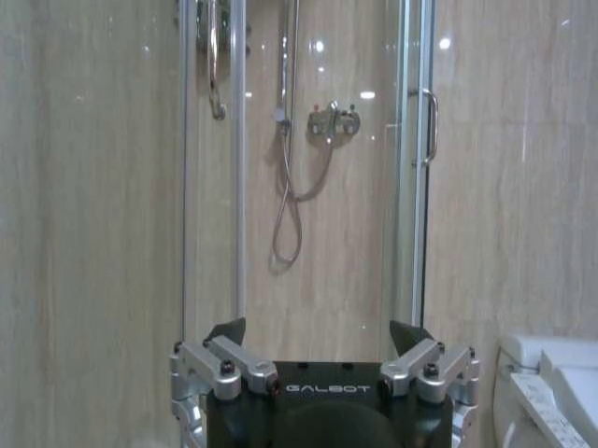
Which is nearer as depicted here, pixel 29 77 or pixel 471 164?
pixel 29 77

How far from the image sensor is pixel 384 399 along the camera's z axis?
11.9 cm

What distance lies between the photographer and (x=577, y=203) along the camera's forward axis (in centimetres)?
96.5

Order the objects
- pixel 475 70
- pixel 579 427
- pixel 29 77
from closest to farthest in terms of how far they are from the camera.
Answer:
pixel 29 77, pixel 579 427, pixel 475 70

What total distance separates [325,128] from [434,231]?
45.5 cm

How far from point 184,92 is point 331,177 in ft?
2.26

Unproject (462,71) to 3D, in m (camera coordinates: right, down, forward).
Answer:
(0.530, -0.388, 0.998)

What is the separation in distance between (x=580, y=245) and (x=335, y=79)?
0.89 meters

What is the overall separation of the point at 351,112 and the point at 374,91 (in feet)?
0.30

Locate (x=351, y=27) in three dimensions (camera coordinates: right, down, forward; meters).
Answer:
(0.171, -0.517, 1.043)

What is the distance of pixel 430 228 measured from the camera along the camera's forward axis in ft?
3.38

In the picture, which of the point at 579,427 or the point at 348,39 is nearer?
the point at 579,427

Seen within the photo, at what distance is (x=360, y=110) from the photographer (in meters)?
1.04

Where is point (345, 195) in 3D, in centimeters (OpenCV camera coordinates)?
(14.9, -8.5, 105.3)

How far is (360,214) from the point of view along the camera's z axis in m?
1.05

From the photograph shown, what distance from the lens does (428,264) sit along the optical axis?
1.04 metres

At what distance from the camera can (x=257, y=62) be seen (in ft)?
3.54

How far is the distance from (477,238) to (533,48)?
479mm

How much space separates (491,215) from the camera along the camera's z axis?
100.9cm

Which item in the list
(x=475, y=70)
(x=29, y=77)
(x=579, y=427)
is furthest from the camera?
(x=475, y=70)

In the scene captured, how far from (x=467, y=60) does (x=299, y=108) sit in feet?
1.86

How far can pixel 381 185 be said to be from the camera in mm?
1036

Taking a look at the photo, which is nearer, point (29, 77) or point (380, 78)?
point (29, 77)
